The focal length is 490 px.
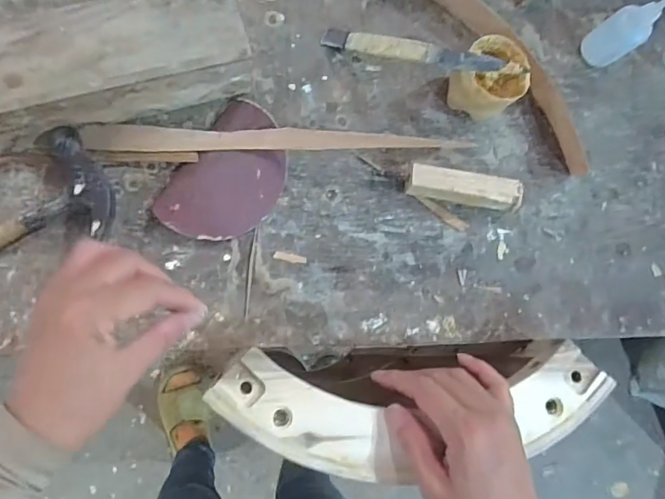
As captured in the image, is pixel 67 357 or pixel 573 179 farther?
pixel 573 179

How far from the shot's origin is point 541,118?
18.24 inches

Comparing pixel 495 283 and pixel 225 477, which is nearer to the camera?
pixel 495 283

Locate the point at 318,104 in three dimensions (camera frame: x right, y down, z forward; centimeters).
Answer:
(-1.3, -12.5, 42.5)

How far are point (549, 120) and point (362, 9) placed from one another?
19.5cm

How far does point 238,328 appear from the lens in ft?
1.28

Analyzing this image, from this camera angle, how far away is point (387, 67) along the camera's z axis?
0.44 meters

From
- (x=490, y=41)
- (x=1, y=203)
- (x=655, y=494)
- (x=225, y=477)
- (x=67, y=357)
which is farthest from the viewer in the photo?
(x=655, y=494)

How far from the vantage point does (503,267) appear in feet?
1.44

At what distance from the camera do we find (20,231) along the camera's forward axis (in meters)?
0.36

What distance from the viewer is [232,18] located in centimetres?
35.0

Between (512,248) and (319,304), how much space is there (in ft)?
0.58

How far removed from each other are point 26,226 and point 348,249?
0.25 m

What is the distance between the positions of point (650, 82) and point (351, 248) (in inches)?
13.15

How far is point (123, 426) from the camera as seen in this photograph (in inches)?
44.49

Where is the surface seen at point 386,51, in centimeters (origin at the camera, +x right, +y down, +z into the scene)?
(4.4, -16.3, 40.9)

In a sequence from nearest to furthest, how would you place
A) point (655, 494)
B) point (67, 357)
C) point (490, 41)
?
point (67, 357), point (490, 41), point (655, 494)

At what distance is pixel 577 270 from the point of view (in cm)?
45.0

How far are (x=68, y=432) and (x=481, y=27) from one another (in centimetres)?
44.2

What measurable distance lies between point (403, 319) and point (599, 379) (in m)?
0.15

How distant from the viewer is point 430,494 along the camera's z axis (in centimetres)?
32.4

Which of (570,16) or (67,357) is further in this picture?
(570,16)

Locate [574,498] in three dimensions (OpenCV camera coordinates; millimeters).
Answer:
(625, 647, 1327)
